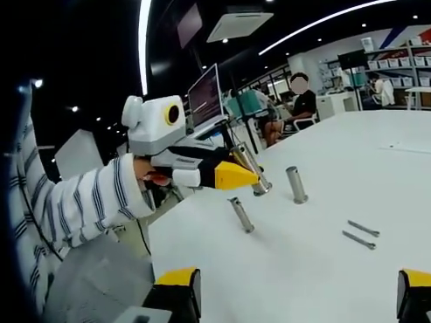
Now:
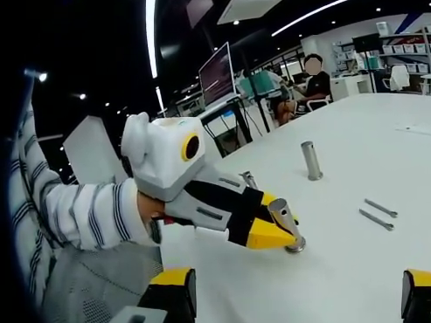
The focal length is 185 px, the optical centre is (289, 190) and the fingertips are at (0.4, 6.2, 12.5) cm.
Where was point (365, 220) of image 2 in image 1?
[348, 241]
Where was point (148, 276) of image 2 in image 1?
[141, 294]
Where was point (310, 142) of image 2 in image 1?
[295, 167]
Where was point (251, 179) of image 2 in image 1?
[239, 205]
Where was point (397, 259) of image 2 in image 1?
[380, 276]
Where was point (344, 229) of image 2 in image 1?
[328, 250]
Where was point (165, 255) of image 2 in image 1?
[158, 270]
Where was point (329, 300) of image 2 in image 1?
[316, 316]
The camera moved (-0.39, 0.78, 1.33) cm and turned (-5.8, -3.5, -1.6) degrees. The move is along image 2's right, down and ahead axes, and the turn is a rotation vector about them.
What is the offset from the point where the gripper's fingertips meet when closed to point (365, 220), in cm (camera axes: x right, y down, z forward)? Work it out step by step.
In image 1: (348, 241)
Lens distortion: small
Without the rotation = (348, 241) rotated by (5.8, 3.5, 1.6) degrees = (358, 224)
Disparity in x = 358 - 365 = -7 px, too small to triangulate
Depth by eye ≈ 20.6 cm
Right of the camera ≈ 9.0 cm
Down from the camera ≈ 3.6 cm
From the fingertips = (right, down, depth) - fingertips = (9.0, 3.6, 20.6) - (0.4, 6.2, 12.5) = (8.6, -2.6, 8.1) cm
Between the fingers? no
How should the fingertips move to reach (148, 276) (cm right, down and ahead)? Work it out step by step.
In image 1: (141, 294)
Lens distortion: too large to triangulate
Depth by eye ≈ 21.1 cm
Right of the camera ≈ -23.1 cm
Down from the camera ≈ 13.9 cm
From the fingertips = (right, down, depth) - fingertips = (-23.1, 13.9, 21.1) - (0.4, 6.2, 12.5) = (-23.5, 7.7, 8.6) cm
Between the fingers? no
